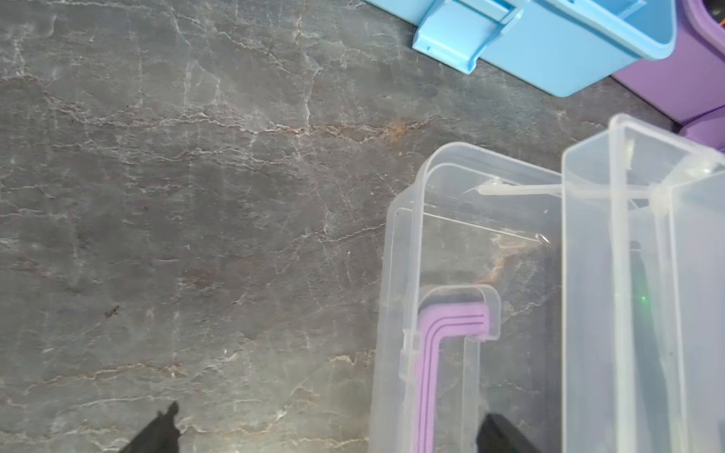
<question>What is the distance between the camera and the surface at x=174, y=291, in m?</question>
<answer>Approximately 0.173 metres.</answer>
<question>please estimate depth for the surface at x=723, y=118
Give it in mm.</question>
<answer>About 353 millimetres from the camera.</answer>
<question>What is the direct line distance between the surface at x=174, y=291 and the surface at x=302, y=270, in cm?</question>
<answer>The distance is about 6.9 centimetres.</answer>
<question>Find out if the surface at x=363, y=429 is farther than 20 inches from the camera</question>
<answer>no</answer>
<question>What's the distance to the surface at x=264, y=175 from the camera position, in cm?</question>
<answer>Its depth is about 20.5 centimetres.</answer>
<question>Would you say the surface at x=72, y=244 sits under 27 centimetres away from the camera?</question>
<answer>yes</answer>
